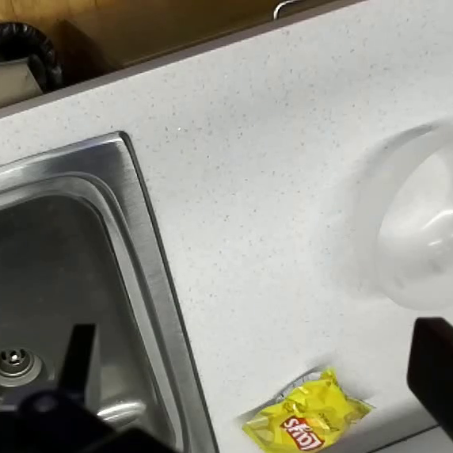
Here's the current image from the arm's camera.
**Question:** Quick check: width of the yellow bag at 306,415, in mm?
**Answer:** 131

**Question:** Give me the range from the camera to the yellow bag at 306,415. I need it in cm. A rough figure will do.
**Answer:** 73

